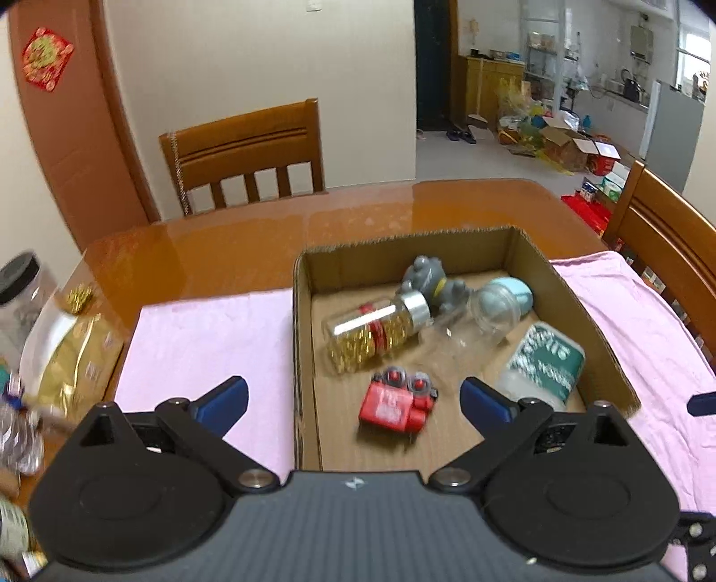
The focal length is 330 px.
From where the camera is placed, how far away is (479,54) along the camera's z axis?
277.5 centimetres

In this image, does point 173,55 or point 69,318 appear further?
point 173,55

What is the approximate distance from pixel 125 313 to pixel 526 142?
11.655 feet

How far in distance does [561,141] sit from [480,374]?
10.000 feet

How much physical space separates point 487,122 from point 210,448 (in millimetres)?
3979

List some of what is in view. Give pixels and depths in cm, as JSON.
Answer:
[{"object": "pink cloth", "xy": [202, 331], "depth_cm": 35.3}, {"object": "cardboard box", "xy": [577, 308], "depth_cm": 25.1}]

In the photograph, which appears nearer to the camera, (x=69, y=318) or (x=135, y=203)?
(x=69, y=318)

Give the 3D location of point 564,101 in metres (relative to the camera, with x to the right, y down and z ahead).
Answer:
(2.646, -2.512, 3.001)

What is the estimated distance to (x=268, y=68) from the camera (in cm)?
147.8

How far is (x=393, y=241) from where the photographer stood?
0.340m

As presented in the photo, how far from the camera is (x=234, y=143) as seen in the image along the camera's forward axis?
0.690 metres

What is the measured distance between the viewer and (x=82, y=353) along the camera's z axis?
0.886ft

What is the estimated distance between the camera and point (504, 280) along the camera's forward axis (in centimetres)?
33.5

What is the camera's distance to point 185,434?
0.247ft

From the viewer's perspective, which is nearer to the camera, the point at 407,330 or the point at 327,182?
the point at 407,330

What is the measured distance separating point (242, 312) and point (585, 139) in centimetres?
342.6

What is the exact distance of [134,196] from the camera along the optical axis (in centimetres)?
170.7

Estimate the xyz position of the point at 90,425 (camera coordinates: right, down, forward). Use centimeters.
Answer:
(-7.7, 3.6, 6.9)
